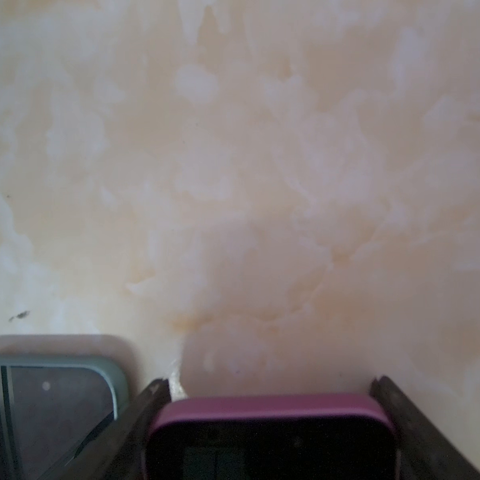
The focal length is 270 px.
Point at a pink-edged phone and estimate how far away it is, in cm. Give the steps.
Position in the image: (227, 449)
Edges: (148, 436), (395, 436)
Size in the image = 395 - 148 = 247 px
Real size ≈ 7.0 cm
Depth = focal length * real size / size in the image = 270 * 7.0 / 247 = 7.7 cm
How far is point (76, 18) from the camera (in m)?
0.107
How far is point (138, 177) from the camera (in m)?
0.106
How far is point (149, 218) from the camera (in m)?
0.106
